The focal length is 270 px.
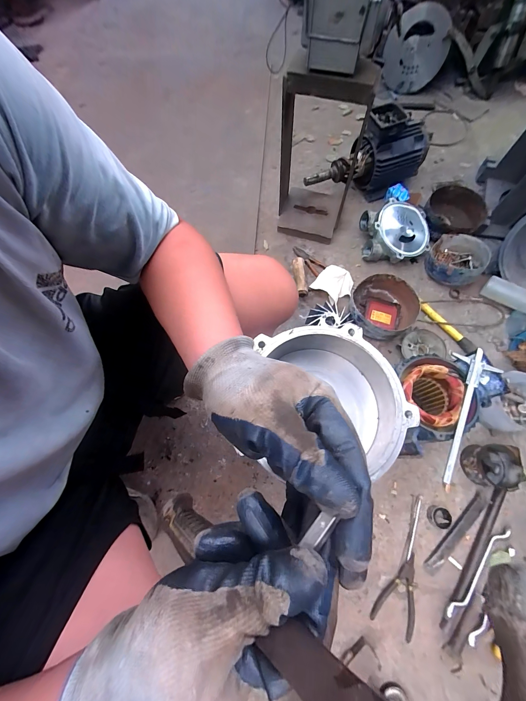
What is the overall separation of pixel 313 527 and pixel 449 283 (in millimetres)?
973

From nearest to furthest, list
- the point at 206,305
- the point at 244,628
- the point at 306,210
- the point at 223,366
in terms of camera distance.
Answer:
the point at 244,628
the point at 223,366
the point at 206,305
the point at 306,210

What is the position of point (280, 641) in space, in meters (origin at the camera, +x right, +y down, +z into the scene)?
(0.009, 0.138, 0.129)

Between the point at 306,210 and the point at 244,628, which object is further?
the point at 306,210

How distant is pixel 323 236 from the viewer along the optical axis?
0.925m

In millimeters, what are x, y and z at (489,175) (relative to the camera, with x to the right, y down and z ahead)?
(838, -649, 972)

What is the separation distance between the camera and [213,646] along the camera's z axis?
0.412 feet

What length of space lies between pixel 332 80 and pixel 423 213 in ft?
1.700

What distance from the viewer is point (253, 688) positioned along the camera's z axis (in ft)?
0.407

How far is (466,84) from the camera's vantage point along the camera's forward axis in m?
1.124

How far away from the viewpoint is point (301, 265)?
86.9cm

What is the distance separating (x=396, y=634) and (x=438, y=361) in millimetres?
595

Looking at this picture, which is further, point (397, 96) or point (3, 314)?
point (397, 96)

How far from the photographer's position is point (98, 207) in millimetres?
242

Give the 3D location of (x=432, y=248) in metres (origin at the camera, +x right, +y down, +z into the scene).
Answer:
(0.581, -0.348, 0.903)

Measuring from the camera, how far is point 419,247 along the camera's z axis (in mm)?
888

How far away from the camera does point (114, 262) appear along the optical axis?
11.67 inches

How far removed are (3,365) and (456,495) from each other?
926 mm

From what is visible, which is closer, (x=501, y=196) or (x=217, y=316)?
(x=217, y=316)

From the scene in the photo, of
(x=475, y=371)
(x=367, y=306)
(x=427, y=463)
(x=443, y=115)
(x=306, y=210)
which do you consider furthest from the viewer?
(x=443, y=115)

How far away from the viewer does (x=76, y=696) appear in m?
0.142

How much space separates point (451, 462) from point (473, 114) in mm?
1592

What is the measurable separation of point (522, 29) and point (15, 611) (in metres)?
1.967
